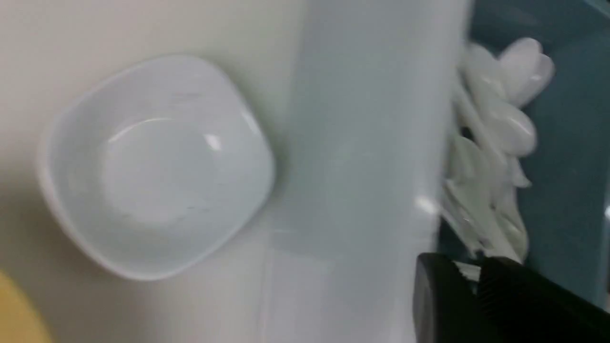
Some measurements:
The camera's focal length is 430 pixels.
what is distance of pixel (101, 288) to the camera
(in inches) Measured from the camera, pixel (101, 288) is 10.4 in away.
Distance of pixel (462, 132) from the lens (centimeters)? The distance from the camera to pixel (462, 132) is 36.7 cm.
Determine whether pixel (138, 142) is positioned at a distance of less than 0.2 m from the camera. no
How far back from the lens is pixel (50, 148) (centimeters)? The estimated depth of pixel (50, 148) from the camera is 24.0 cm.
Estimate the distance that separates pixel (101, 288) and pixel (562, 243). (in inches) The 3D distance between pixel (101, 288) and pixel (562, 243) comes to 14.8 in.
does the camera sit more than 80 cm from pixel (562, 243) no
